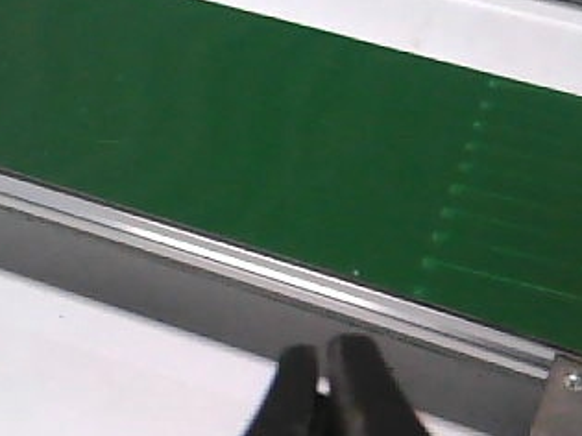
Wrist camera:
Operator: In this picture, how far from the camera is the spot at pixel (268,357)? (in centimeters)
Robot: About 40.8 centimeters
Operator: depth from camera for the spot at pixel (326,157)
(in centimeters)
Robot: About 39.4 centimeters
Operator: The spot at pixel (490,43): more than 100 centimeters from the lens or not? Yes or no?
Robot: No
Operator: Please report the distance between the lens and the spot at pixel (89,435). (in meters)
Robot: About 0.382 meters
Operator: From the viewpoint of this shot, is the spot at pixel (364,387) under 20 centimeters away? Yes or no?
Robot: Yes
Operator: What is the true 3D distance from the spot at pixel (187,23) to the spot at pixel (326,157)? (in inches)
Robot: About 4.6 inches
